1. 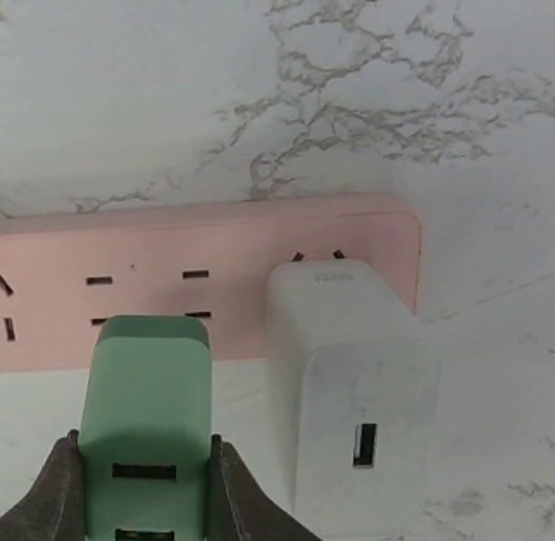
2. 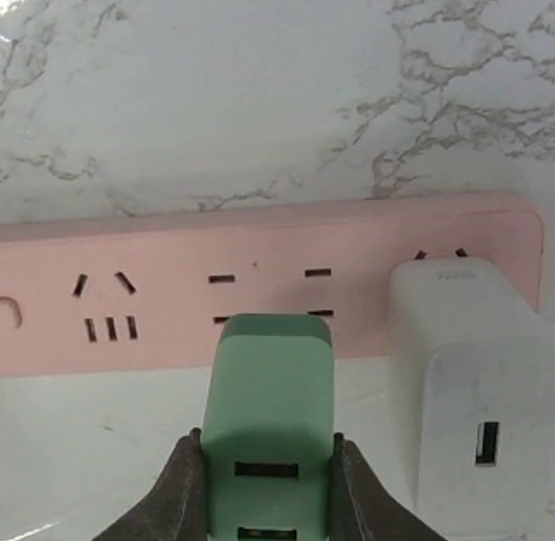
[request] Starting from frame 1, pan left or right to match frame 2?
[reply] left
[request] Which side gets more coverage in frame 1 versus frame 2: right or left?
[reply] right
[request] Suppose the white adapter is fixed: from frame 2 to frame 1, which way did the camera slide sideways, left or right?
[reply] right
